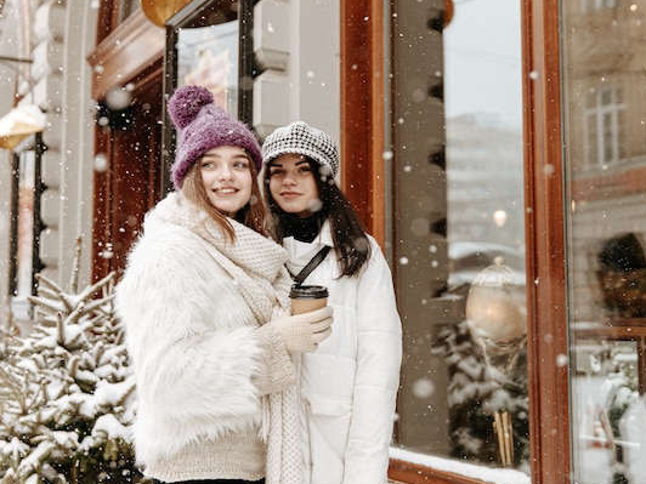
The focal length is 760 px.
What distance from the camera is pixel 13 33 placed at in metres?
10.6

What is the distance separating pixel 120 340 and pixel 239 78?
1804mm

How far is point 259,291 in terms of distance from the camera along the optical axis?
89.3 inches

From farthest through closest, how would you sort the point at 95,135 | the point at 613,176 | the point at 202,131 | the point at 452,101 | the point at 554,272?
1. the point at 95,135
2. the point at 452,101
3. the point at 613,176
4. the point at 554,272
5. the point at 202,131

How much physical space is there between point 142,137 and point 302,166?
6069mm

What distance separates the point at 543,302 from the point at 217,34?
320cm

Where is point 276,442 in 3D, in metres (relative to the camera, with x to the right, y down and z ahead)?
(-0.14, 0.60, 2.27)

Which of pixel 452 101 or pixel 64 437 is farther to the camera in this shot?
pixel 452 101

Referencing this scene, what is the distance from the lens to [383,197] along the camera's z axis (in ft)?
14.1

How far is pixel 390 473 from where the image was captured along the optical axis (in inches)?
158

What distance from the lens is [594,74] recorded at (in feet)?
12.5

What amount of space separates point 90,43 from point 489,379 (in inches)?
242

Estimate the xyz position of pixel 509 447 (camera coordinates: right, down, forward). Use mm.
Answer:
(948, 1044, 3848)

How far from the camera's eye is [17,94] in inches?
418

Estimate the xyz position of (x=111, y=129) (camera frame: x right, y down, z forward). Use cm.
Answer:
(-230, -122, 823)

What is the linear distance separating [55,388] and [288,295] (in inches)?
73.1

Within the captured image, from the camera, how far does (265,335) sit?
217cm

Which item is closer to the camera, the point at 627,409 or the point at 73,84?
the point at 627,409

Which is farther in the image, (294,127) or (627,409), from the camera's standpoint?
(627,409)

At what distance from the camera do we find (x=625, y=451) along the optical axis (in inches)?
137

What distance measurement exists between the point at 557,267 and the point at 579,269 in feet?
0.64

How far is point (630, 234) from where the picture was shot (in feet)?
12.6

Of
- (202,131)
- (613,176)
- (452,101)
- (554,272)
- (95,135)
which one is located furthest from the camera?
(95,135)
